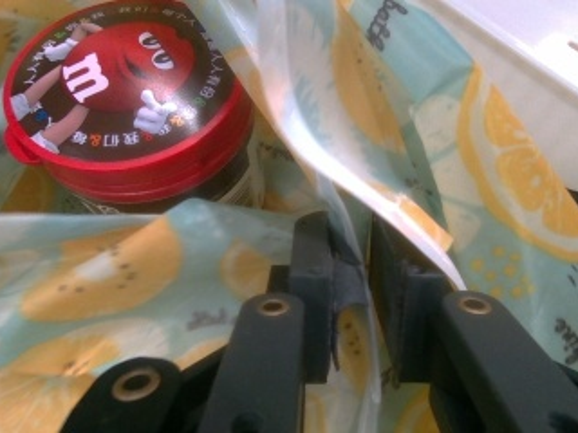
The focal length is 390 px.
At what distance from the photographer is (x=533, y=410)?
45mm

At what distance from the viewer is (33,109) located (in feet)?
0.343

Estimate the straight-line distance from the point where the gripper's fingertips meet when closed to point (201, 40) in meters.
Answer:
0.070

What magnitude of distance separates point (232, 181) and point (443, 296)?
0.189ft

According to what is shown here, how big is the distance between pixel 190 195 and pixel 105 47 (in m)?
0.053

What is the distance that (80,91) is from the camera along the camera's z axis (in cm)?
10.5

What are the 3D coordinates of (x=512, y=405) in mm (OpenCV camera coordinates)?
(27, 23, 46)

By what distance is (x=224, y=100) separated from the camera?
4.14 inches

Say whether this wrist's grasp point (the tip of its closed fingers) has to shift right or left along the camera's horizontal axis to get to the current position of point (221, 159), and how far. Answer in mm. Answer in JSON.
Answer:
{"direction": "left", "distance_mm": 35}

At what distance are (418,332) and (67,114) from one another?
9.8 centimetres

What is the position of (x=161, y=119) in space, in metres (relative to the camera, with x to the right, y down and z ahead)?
(-0.032, -0.024, 0.101)

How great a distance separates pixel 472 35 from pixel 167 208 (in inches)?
4.34

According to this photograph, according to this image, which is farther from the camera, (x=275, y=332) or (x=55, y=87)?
(x=55, y=87)

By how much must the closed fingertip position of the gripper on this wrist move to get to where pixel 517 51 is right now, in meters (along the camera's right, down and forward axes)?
(0.055, -0.058, 0.006)

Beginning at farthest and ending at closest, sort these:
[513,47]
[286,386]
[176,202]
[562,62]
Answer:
[562,62]
[513,47]
[176,202]
[286,386]

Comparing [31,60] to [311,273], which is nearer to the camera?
[311,273]

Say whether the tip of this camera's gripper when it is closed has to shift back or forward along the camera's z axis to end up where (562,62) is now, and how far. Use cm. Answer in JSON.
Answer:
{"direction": "forward", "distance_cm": 5.1}

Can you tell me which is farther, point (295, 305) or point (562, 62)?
point (562, 62)

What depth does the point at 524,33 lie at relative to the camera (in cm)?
17.0

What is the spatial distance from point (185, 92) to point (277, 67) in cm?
3.7

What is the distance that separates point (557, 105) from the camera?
11.7 centimetres

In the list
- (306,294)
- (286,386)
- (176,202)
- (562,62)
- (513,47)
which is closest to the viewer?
(286,386)

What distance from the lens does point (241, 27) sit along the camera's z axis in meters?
0.079

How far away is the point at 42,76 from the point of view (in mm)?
109

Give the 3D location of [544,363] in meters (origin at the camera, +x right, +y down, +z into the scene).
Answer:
(0.035, 0.020, 0.051)

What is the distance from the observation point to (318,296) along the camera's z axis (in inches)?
2.79

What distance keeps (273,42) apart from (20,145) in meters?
0.074
